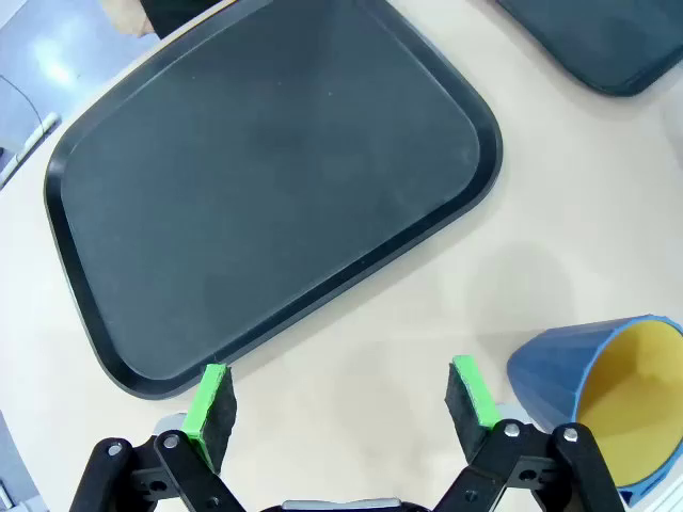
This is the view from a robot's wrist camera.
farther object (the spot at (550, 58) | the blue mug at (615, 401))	the spot at (550, 58)
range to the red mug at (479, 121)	not in this picture
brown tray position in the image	not in frame
